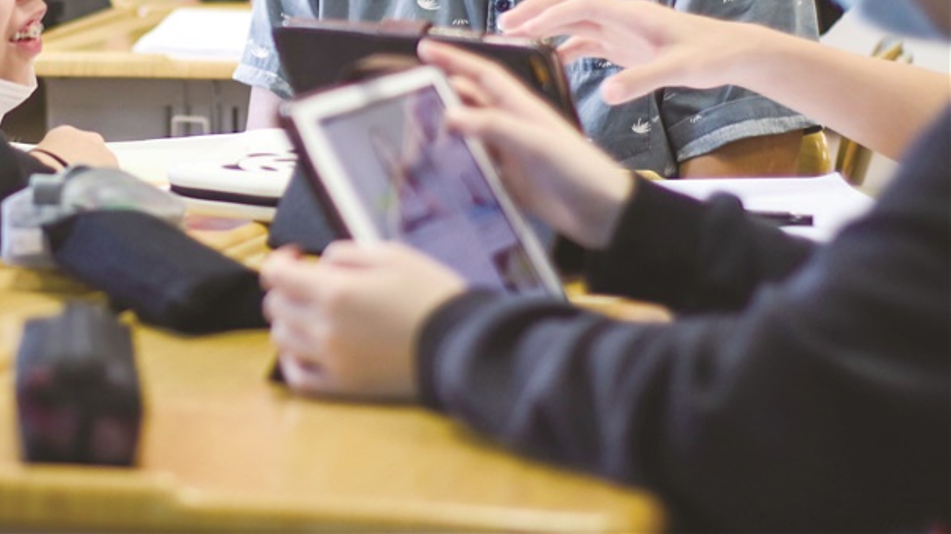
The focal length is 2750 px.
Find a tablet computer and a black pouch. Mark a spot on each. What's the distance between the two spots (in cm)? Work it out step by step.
Tablet computer: pixel (402, 37), depth ≈ 191.1 cm
Black pouch: pixel (158, 272), depth ≈ 192.0 cm
Gap in the image plane ≈ 23.6 cm
Depth gap = 192.0 − 191.1 = 0.9 cm
Straight-line distance = √(gap in the image plane² + depth gap²) = √(23.6² + 0.9²) = 23.6 cm
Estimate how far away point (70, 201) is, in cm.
203.3
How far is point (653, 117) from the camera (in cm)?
265.4
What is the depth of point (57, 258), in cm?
201.3
